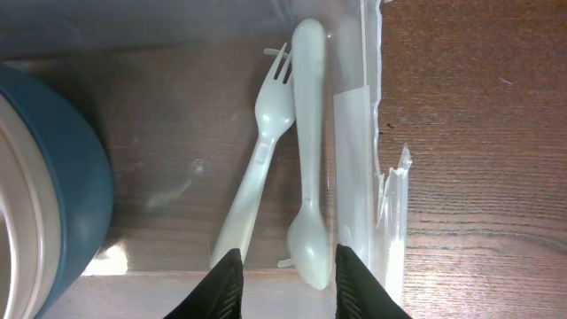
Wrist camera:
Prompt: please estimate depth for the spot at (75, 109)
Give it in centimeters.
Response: 19.5 cm

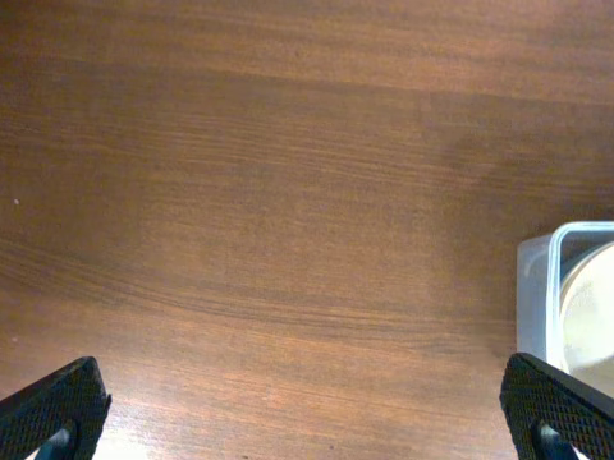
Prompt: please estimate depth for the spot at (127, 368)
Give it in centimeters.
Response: 45.5 cm

